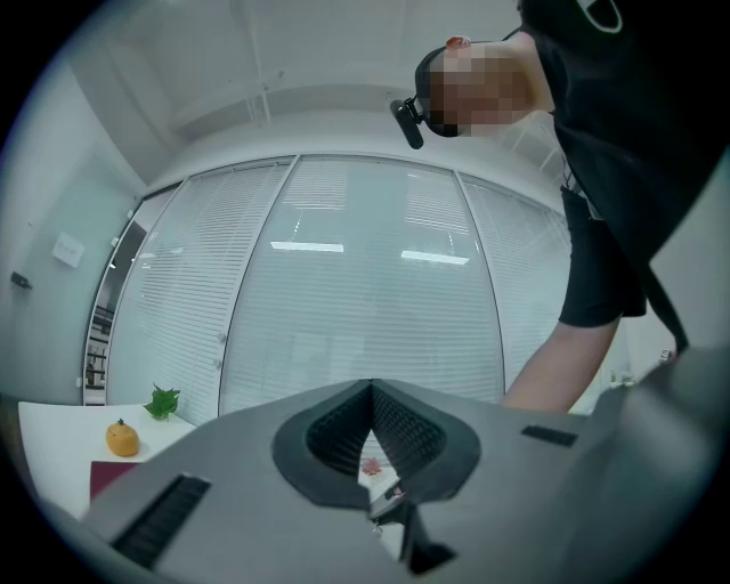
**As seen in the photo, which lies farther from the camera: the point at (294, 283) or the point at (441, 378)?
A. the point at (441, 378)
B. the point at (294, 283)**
B.

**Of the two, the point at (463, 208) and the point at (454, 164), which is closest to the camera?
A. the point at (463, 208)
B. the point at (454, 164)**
A.

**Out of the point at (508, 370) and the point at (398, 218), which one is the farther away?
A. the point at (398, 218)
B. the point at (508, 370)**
A.

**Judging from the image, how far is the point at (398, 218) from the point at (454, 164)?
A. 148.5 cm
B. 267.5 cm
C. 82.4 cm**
C.

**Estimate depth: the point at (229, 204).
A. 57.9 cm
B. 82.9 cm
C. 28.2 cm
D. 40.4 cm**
B.

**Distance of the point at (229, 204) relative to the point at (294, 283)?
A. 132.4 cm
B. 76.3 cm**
B.

